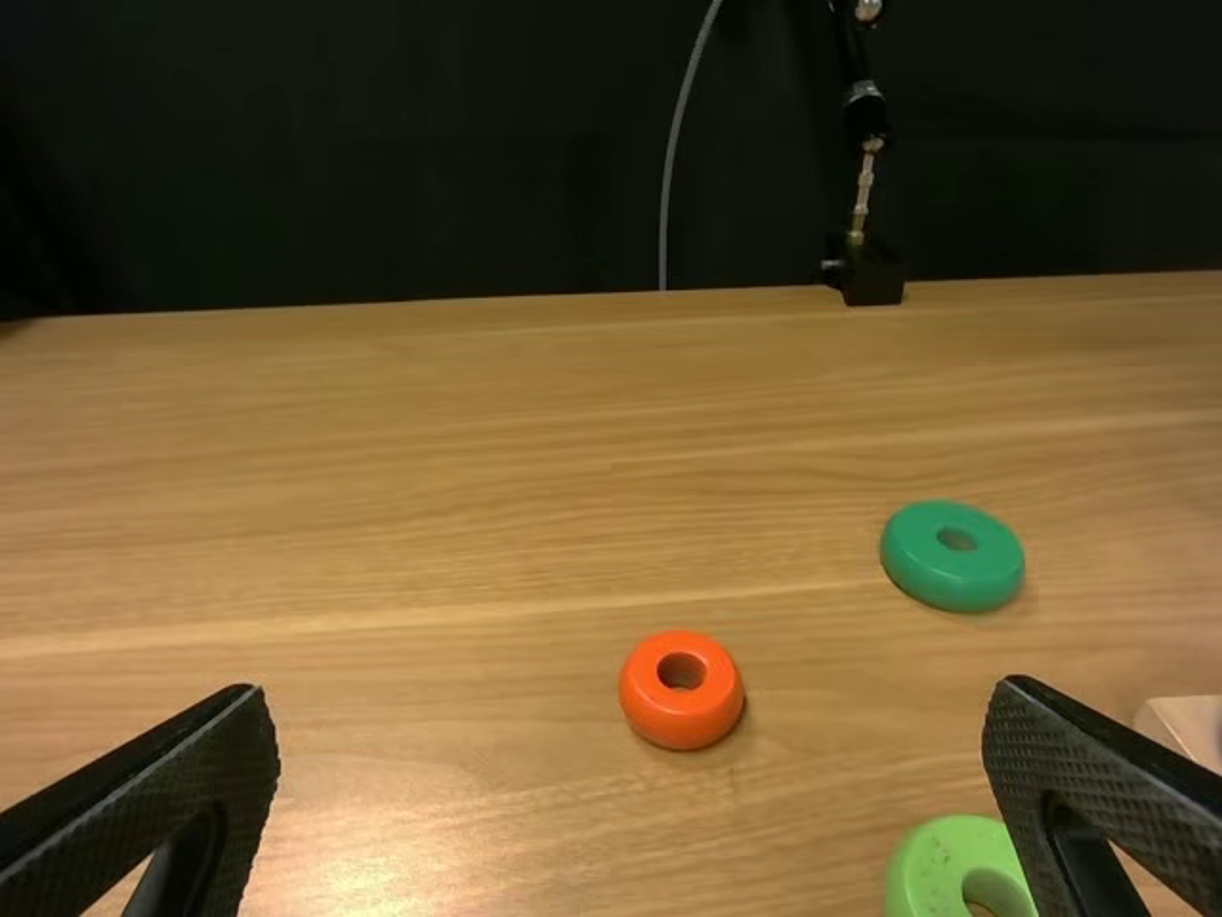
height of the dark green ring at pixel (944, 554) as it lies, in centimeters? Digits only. 2.0
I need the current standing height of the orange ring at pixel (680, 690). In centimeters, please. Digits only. 2.0
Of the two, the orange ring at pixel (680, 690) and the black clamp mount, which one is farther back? black clamp mount
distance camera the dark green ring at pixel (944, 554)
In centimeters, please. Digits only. 31.0
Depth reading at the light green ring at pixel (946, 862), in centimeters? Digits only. 20.2
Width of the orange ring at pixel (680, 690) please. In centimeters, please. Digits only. 4.1
